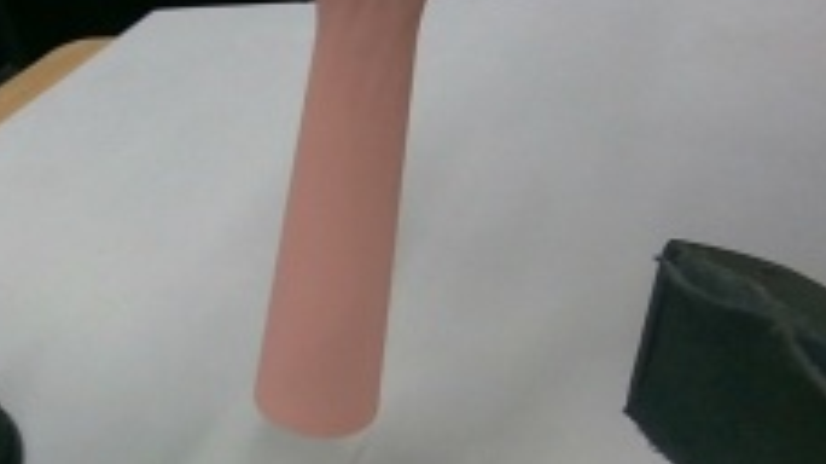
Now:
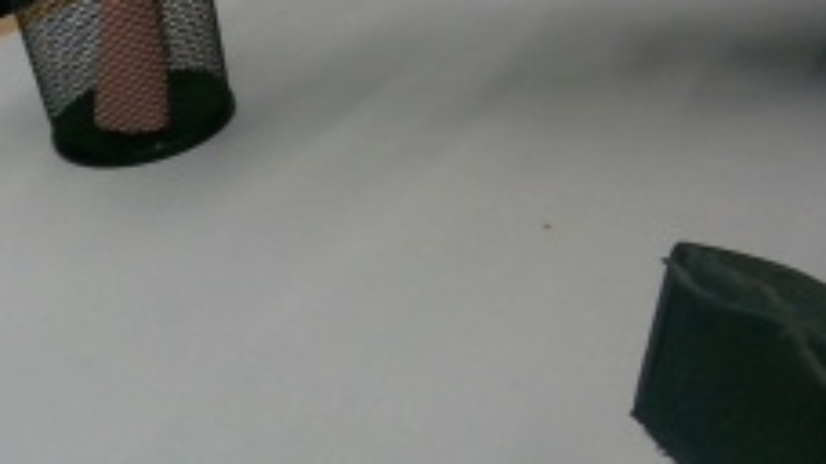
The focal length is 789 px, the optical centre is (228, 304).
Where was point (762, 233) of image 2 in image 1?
out of view
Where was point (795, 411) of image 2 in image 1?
on the gripper
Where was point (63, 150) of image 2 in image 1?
out of view
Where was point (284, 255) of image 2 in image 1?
out of view
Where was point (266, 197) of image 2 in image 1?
out of view
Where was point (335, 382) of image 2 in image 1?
out of view
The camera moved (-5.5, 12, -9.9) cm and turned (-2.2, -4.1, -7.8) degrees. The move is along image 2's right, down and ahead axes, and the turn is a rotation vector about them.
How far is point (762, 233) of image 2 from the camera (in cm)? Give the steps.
Match in image 1: out of view, so can't triangulate
Depth by eye ~ 22.8 cm
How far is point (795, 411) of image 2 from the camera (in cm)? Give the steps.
Match in image 1: it moves with the camera, so can't triangulate
Depth by eye ~ 6.8 cm
